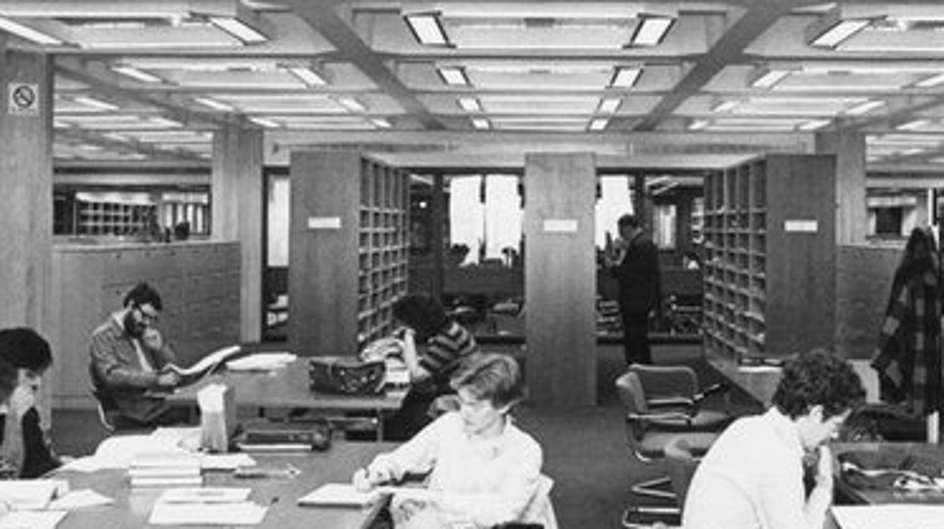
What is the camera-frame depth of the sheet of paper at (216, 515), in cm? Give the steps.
Opposite edges: (149, 514), (265, 514)
Physical span across the line of sight ≈ 38.4 cm
Apparent span = 265 - 149 = 116 px
Focal length ≈ 1270 px
Depth = focal length × physical span / apparent span = 1270 × 38.4 / 116 = 420.4 cm
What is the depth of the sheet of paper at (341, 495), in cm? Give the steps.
Opposite edges: (300, 496), (383, 498)
Physical span across the line of sight ≈ 29.1 cm
Apparent span = √((383 - 300)² + (498 - 496)²) = 83 px
Depth = focal length × physical span / apparent span = 1270 × 29.1 / 83 = 445.3 cm
